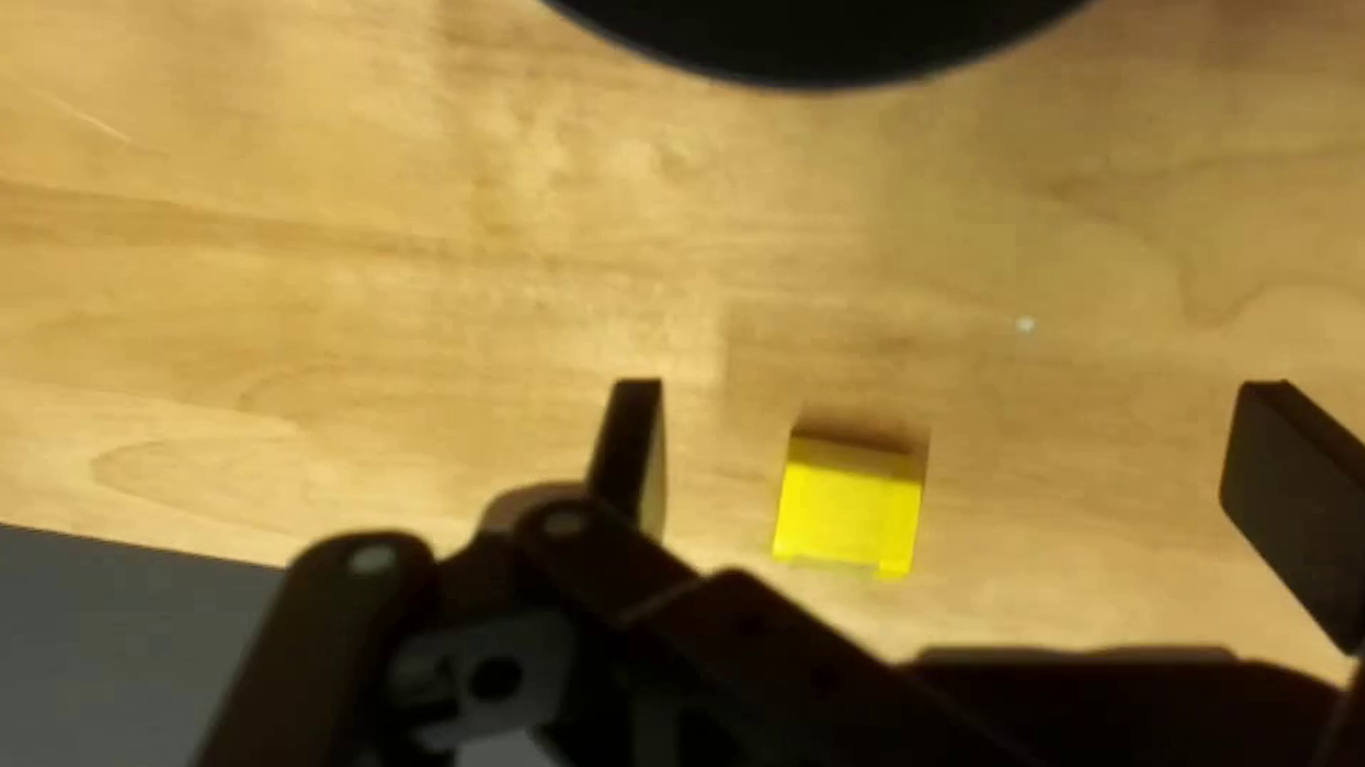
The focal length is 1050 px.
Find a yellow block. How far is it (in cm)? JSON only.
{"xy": [850, 499], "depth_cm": 30.4}
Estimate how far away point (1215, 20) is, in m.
0.25
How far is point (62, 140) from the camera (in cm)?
31.1
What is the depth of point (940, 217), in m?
0.29
